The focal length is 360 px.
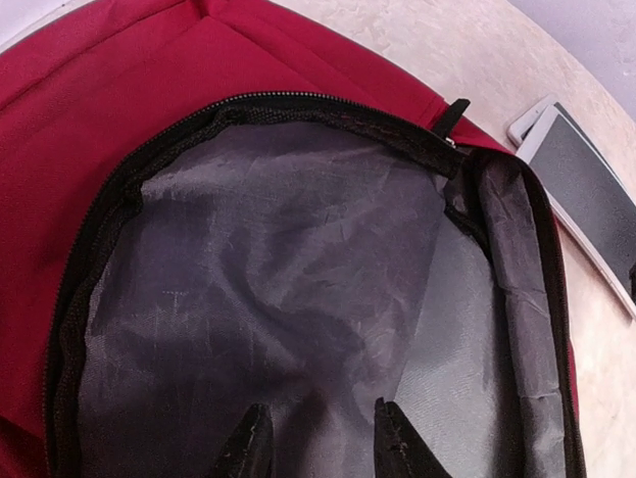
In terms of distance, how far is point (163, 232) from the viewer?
0.11 m

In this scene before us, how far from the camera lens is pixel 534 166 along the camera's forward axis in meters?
0.24

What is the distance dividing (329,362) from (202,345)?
0.160 ft

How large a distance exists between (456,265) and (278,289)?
112mm

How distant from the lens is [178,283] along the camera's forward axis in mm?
110

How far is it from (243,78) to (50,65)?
0.11 metres

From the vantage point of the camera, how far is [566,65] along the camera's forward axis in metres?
0.36

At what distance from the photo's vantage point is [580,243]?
0.23m

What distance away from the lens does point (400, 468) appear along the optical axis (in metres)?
0.06

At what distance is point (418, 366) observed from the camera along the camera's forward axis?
0.544 ft

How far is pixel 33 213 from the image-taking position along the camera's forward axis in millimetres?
128

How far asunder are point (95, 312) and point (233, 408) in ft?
0.18

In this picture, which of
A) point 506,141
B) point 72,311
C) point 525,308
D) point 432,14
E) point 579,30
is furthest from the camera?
point 579,30

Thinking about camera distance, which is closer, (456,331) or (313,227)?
(313,227)

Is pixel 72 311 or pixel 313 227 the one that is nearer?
pixel 72 311

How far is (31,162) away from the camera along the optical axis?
0.440 feet

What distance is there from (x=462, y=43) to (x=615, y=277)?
267mm

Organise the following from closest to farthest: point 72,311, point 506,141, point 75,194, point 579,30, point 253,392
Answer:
point 72,311 < point 253,392 < point 75,194 < point 506,141 < point 579,30

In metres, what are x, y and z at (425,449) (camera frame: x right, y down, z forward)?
(0.023, 0.046, 0.067)

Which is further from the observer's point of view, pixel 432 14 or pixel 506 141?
pixel 432 14

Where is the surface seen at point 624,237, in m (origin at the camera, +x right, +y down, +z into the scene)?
(0.279, -0.002, 0.245)

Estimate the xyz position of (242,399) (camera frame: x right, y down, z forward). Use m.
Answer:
(-0.025, 0.053, 0.110)

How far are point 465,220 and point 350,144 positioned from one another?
0.333 feet
